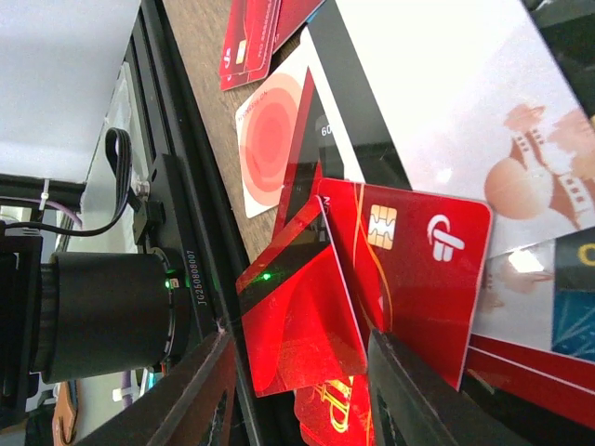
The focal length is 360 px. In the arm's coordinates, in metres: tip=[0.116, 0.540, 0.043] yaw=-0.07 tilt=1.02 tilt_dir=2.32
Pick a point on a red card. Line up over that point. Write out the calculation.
Red card: pixel (302, 336)
Where the gripper would land: (350, 347)
Error right in the picture ≈ -0.025 m
Error up in the picture ≈ 0.000 m
Picture right, in the arm's axes = (cos(yaw), sin(yaw)) = (cos(-0.07), sin(-0.07)) = (0.998, -0.070)
Picture up, in the arm's axes = (-sin(yaw), cos(yaw)) = (0.070, 0.998)
Move = error right × picture right + error up × picture up = -0.025 × (0.998, -0.070) + 0.000 × (0.070, 0.998) = (-0.025, 0.002) m
Goal = tip + move = (0.116, 0.540) + (-0.025, 0.002) = (0.091, 0.542) m
Distance to move = √((-0.025)² + 0.002²) = 0.025 m
Lined up to begin with (within 0.02 m)? 0.025 ≥ 0.02, so no
